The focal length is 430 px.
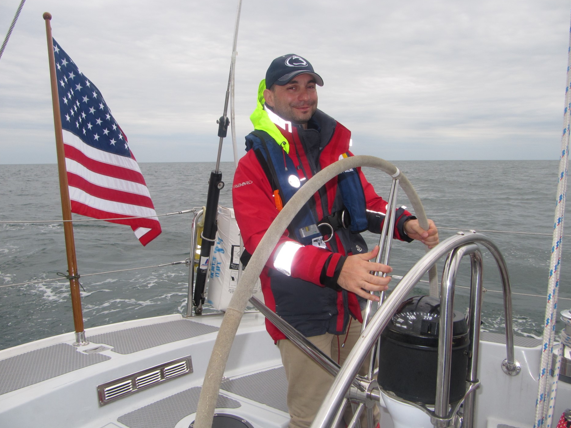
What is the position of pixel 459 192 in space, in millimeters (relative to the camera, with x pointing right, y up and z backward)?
(5539, 682, -13750)

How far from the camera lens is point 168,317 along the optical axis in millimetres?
2470

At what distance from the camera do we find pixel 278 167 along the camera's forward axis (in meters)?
1.37

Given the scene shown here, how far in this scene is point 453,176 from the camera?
864 inches

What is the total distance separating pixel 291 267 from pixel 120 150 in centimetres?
214

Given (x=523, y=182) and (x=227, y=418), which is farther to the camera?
(x=523, y=182)

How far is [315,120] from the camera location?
1.57m

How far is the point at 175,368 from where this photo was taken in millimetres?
2054

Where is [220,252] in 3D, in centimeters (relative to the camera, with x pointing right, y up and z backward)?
(-37, -22, -247)

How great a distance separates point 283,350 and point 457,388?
67 centimetres

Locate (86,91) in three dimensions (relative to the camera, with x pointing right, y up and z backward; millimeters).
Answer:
(-1225, 756, -2653)

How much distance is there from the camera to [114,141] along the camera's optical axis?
2.82 m

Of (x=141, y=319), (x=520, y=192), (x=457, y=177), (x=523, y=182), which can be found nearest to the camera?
(x=141, y=319)

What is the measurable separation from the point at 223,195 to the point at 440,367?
466 inches

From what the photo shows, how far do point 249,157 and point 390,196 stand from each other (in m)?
0.49

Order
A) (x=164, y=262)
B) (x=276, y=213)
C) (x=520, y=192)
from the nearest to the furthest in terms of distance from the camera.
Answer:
(x=276, y=213), (x=164, y=262), (x=520, y=192)

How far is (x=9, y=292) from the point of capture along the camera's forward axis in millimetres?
5495

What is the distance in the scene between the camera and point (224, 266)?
2441 mm

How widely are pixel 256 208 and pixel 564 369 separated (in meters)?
1.44

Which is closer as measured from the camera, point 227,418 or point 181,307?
point 227,418

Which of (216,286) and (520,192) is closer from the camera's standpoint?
(216,286)

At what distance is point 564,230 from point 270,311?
8481mm

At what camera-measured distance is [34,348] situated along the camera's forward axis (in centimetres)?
197
